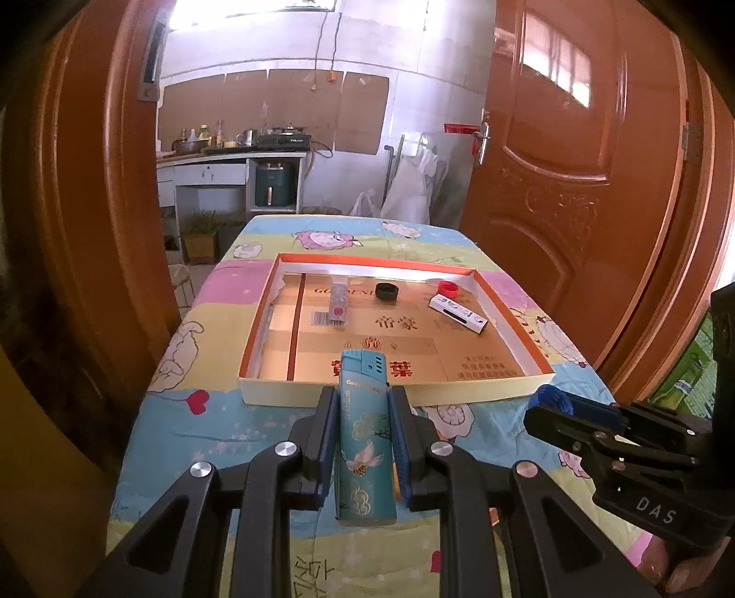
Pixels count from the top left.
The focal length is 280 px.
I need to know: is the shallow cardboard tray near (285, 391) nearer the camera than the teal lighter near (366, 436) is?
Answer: No.
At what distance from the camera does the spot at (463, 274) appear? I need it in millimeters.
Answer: 420 mm.
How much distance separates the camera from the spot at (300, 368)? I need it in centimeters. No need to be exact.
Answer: 25 cm.
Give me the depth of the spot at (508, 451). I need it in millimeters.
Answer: 203 mm.
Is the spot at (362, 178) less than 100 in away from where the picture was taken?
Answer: Yes.
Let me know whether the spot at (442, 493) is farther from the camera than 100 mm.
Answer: No.
